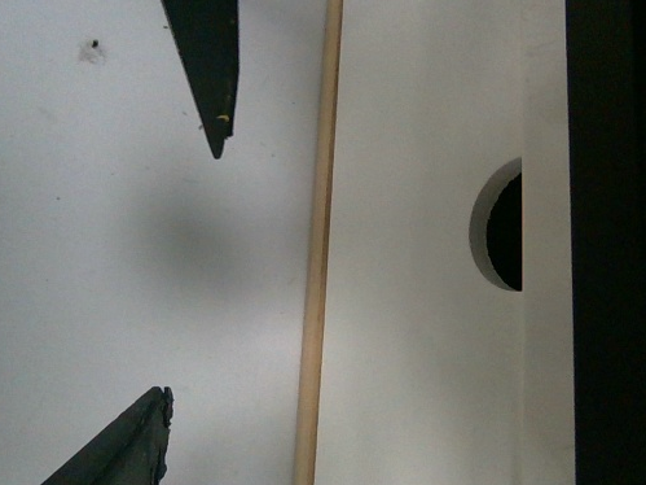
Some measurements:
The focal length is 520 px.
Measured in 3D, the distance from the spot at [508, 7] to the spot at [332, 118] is 10.5 cm.
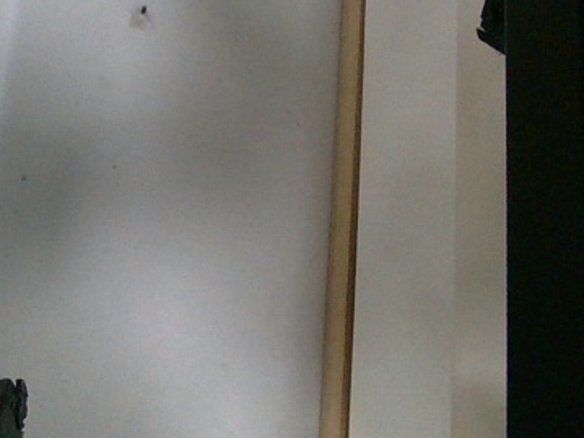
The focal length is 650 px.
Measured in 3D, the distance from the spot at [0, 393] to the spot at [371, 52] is 25.6 cm.
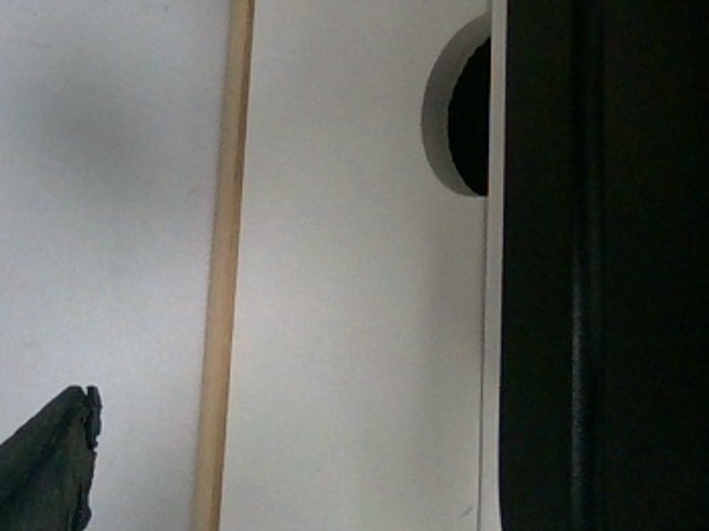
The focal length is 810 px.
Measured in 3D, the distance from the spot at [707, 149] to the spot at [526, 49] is 3.0 cm.
